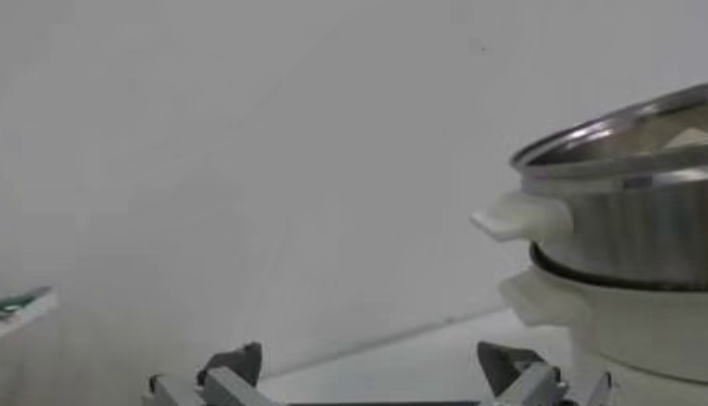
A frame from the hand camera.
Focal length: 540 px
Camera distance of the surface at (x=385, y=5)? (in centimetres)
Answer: 66.5 centimetres
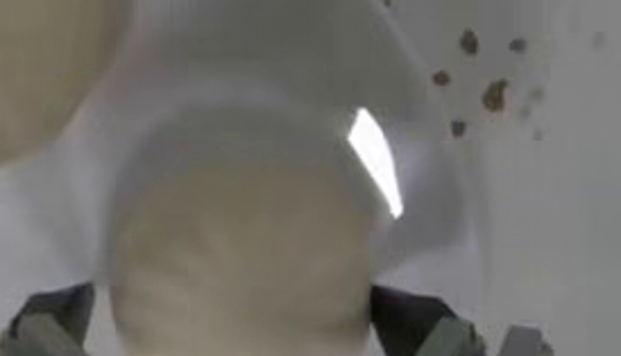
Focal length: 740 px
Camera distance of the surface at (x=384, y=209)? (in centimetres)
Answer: 25.1 centimetres
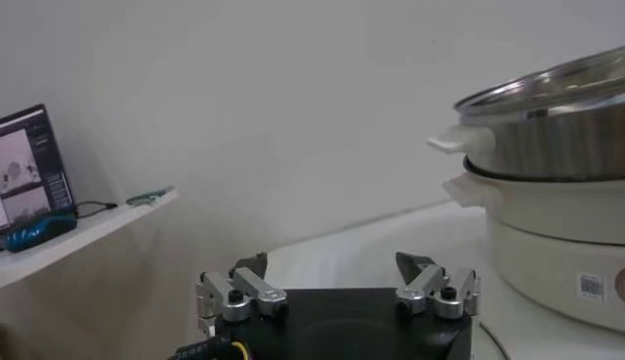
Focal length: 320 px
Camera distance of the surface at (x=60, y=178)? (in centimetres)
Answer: 67.5 centimetres
